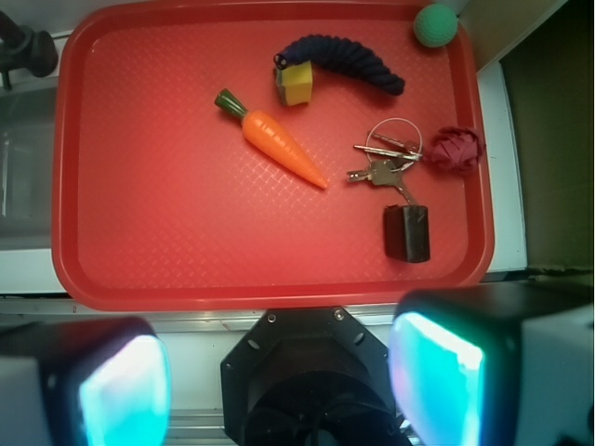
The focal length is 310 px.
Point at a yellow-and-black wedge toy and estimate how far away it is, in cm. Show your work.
Location: (294, 85)
Edges: (277, 87), (313, 81)
Size in the image = √((313 − 277)² + (87 − 81)²) = 36 px
Physical size ≈ 3.2 cm
Distance = focal length × physical size ÷ size in the image = 310 × 3.2 ÷ 36 = 27.6 cm
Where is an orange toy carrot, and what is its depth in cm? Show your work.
Location: (273, 139)
Edges: (218, 96), (327, 183)
Size in the image = √((327 − 218)² + (183 − 96)²) = 139 px
Physical size ≈ 12.6 cm
Distance = focal length × physical size ÷ size in the image = 310 × 12.6 ÷ 139 = 28.1 cm
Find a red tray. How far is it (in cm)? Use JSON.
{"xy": [149, 232], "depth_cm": 28.1}
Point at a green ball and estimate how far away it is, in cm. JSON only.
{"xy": [434, 24], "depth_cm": 27.4}
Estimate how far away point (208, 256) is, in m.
0.282
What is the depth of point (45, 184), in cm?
28.6
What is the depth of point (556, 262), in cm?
26.3
